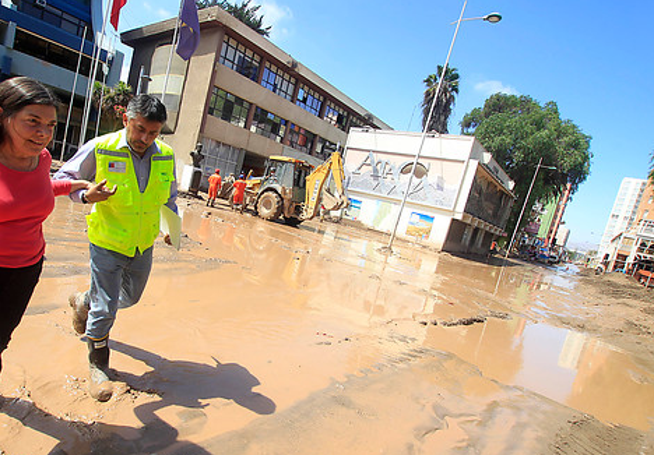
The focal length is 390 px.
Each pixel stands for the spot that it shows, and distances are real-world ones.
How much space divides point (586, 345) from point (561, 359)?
6.52 ft

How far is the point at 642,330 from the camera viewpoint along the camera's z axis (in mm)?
10659

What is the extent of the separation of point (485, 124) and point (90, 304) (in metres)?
37.8

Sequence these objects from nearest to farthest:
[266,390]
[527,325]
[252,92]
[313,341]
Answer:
[266,390] < [313,341] < [527,325] < [252,92]

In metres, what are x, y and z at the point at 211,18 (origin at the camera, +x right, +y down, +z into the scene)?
(-6.65, -11.89, 23.03)

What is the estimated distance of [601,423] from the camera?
4.05m

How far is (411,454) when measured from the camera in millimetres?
2613

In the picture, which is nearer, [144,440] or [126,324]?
[144,440]

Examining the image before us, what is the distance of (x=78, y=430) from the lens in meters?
2.09

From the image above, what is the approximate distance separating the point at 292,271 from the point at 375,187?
21.3m

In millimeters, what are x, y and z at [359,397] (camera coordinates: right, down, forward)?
(272, 1437, 3257)

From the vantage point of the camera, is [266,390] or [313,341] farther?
[313,341]

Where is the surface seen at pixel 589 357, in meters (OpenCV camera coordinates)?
(4.49, 2.26, 6.83)

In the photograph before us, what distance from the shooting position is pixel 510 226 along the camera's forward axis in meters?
41.5

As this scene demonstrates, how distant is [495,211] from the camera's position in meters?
34.9

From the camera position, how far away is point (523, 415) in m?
3.73

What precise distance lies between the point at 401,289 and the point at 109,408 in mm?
7253

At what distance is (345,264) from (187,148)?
1721 centimetres

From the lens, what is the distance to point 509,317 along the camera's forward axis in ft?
29.3

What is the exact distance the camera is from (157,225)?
9.05 ft

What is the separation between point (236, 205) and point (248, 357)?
1431cm

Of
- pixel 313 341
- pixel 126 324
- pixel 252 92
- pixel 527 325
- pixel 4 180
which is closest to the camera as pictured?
pixel 4 180

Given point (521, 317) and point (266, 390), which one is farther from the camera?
point (521, 317)
